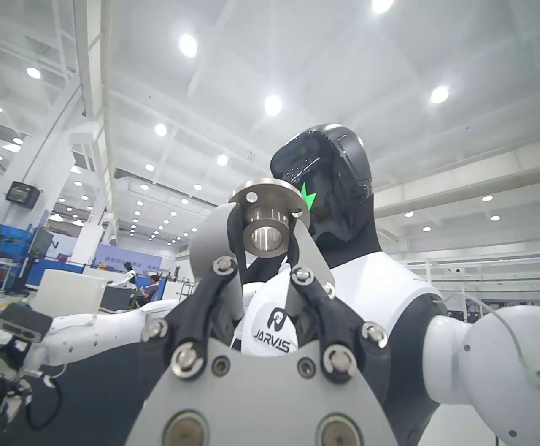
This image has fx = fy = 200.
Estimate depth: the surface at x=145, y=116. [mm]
Roughly 4922 mm from the viewpoint.
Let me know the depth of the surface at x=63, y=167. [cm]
490.7 cm.
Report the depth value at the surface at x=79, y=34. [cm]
Estimated at 311.6 cm.
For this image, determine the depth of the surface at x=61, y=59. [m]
Roughly 3.560 m.
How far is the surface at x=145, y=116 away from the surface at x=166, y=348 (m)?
My estimate is 6.323 m.
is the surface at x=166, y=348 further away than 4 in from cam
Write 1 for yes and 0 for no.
0
